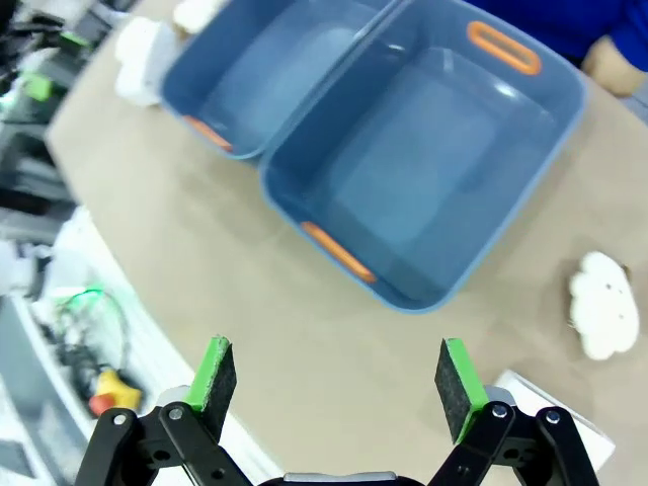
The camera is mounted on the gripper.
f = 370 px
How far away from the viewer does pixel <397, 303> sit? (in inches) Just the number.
11.4
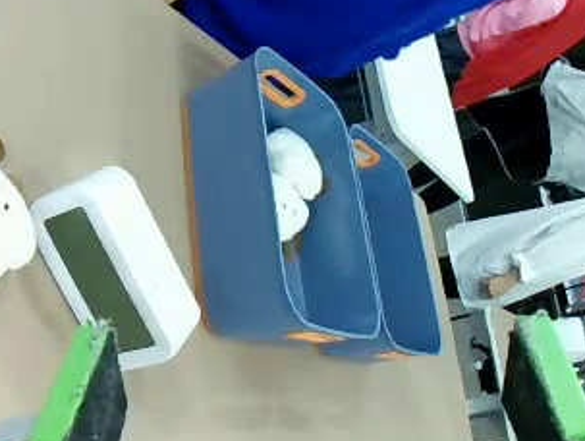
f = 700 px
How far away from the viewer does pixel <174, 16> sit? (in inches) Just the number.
28.2
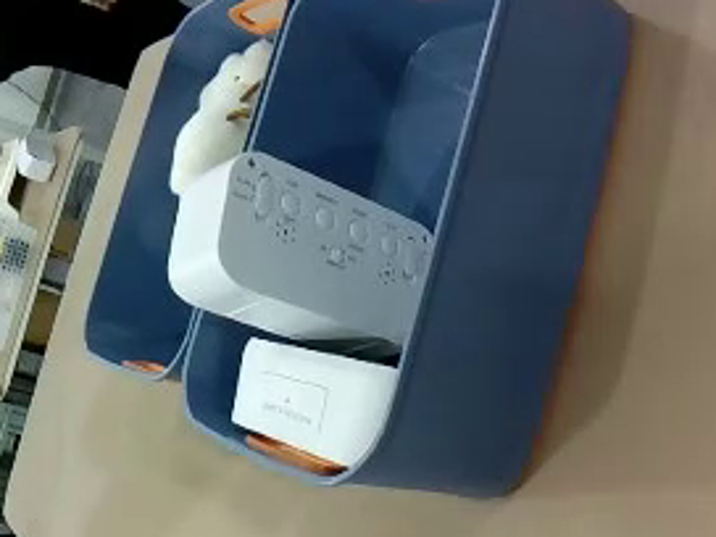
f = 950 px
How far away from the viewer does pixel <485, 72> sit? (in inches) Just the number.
15.2
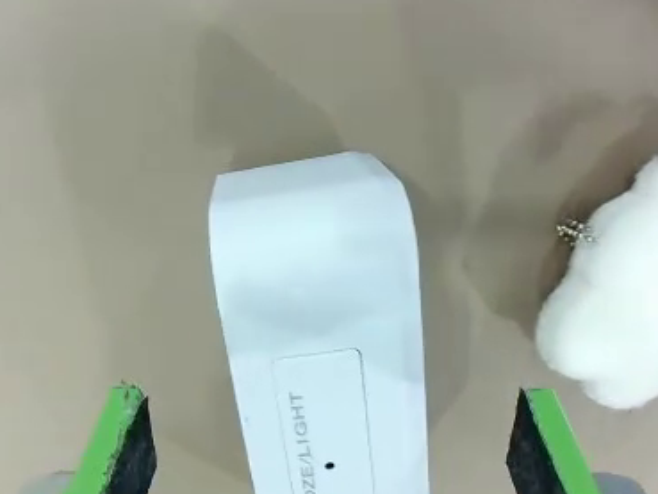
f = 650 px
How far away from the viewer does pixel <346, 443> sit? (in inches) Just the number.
6.2
